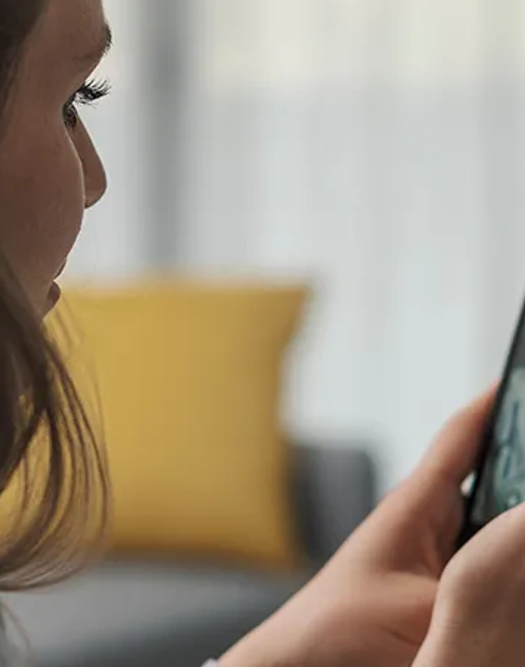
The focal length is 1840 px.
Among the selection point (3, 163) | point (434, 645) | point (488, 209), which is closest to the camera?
point (3, 163)

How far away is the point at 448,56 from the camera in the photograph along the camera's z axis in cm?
365

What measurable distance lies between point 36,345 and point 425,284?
3103mm

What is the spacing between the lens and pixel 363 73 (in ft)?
12.1

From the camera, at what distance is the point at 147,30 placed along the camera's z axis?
150 inches

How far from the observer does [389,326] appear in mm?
3682

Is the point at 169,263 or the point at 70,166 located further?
the point at 169,263

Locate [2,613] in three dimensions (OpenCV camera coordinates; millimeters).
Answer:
(-79, 85, 564)

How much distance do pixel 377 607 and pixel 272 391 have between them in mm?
2022

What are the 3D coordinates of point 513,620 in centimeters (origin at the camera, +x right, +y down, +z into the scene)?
(10, 11, 73)

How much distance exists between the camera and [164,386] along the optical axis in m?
2.88

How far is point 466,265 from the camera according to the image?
3.65 metres

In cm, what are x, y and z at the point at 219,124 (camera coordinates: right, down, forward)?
(-9, -43, 378)

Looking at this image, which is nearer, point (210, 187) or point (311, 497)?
point (311, 497)

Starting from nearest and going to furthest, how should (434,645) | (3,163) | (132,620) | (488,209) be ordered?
1. (3,163)
2. (434,645)
3. (132,620)
4. (488,209)

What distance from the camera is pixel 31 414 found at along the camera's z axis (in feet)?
2.05

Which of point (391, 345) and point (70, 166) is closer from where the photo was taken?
point (70, 166)

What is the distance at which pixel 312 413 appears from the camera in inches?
147

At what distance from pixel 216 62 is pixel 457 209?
1.93 feet

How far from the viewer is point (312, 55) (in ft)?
12.2

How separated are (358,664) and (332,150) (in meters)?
2.86

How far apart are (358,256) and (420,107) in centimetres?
32

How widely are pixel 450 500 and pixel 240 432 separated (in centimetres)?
194
